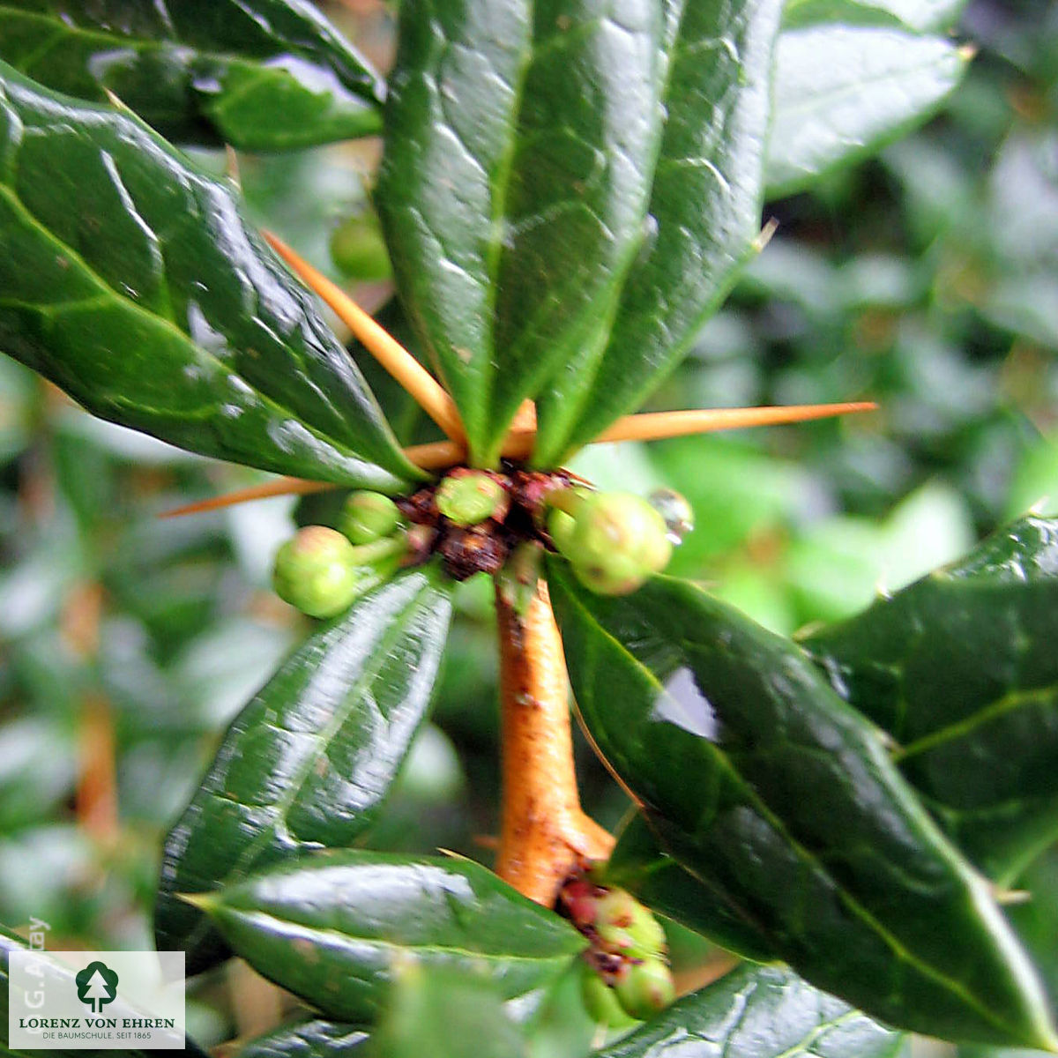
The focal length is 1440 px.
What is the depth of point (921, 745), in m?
0.05
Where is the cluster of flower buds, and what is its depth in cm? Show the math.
Pixel: (482, 536)
Endpoints: (276, 555), (689, 517)
Size in the image = √((689 - 276)² + (555 - 517)²) = 415 px
True size ≈ 1.6 cm
Depth = focal length · true size / size in the image = 1440 · 1.6 / 415 = 5.6 cm
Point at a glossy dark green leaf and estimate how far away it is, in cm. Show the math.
Pixel: (307, 752)
Endpoints: (158, 946), (443, 581)
Size in the image = √((443 - 158)² + (946 - 581)²) = 463 px
True size ≈ 1.7 cm
Depth = focal length · true size / size in the image = 1440 · 1.7 / 463 = 5.3 cm
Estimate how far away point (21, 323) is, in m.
0.05
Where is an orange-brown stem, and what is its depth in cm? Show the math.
Pixel: (538, 758)
Endpoints: (538, 584), (550, 905)
Size in the image = √((550 - 538)² + (905 - 584)²) = 321 px
True size ≈ 1.3 cm
Depth = focal length · true size / size in the image = 1440 · 1.3 / 321 = 5.8 cm
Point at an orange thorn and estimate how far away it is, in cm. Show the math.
Pixel: (529, 438)
Endpoints: (164, 512), (868, 401)
Size in the image = √((868 - 164)² + (512 - 401)²) = 713 px
True size ≈ 2.8 cm
Depth = focal length · true size / size in the image = 1440 · 2.8 / 713 = 5.7 cm
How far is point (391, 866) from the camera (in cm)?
5.0
